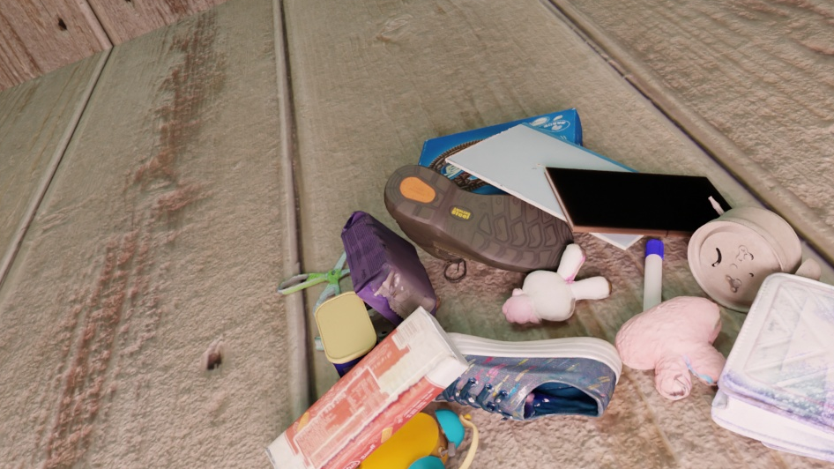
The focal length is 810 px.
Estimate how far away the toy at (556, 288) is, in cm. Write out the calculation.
Opposite edges: (504, 316), (585, 257)
Actual span ≈ 11.3 cm
Span in the image = √((585 - 504)² + (316 - 257)²) = 100 px
Depth = focal length · actual span / span in the image = 810 · 11.3 / 100 = 91.5 cm
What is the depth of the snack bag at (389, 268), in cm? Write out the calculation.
Opposite edges: (354, 211), (399, 323)
Actual span ≈ 14.5 cm
Span in the image = √((399 - 354)² + (323 - 211)²) = 121 px
Depth = focal length · actual span / span in the image = 810 · 14.5 / 121 = 97.1 cm
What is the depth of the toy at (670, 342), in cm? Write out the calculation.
Opposite edges: (619, 356), (724, 356)
Actual span ≈ 10.1 cm
Span in the image = 724 - 619 = 105 px
Depth = focal length · actual span / span in the image = 810 · 10.1 / 105 = 77.9 cm
